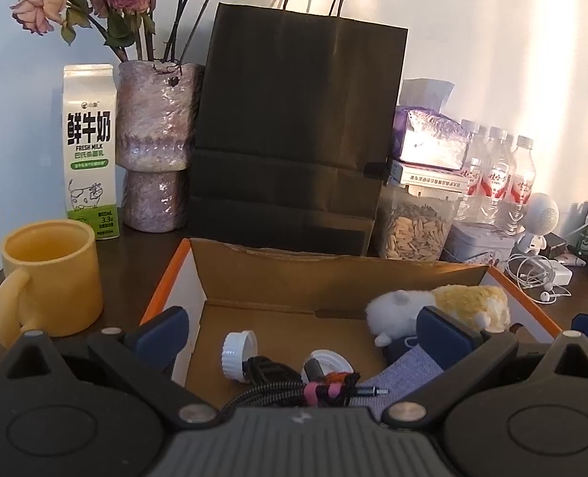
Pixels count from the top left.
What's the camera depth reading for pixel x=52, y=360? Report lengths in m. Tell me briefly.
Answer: The depth is 0.069 metres.
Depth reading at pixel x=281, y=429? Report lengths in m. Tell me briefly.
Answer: That's 0.056 metres.
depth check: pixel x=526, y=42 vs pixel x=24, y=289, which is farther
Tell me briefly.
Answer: Pixel x=526, y=42 is more distant.
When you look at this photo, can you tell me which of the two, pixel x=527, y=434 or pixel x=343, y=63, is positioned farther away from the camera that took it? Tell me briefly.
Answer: Pixel x=343, y=63 lies farther out.
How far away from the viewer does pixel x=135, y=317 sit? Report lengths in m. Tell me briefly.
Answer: That's 0.314 metres.
